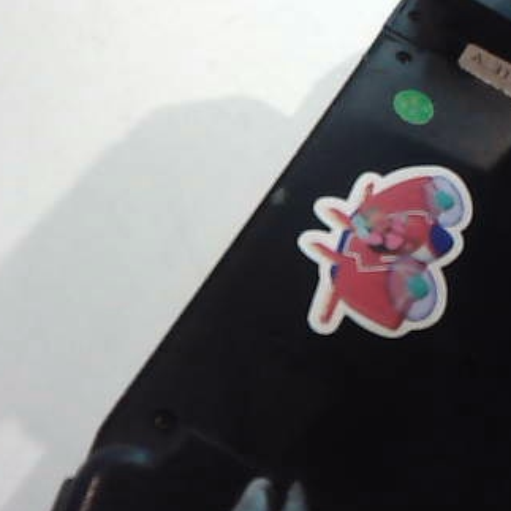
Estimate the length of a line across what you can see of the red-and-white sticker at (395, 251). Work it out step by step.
Actual size: about 3.4 cm
Opposite edges: (304, 251), (459, 251)
Apparent size = 459 - 304 = 155 px
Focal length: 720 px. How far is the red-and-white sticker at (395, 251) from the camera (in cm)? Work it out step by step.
Depth = focal length * actual size / apparent size = 720 * 3.4 / 155 = 15.8 cm
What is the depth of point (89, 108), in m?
0.177
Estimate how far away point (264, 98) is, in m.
0.195
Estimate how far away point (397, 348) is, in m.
0.141
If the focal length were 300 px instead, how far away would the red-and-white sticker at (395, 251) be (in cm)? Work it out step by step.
Depth = focal length * actual size / apparent size = 300 * 3.4 / 155 = 6.6 cm
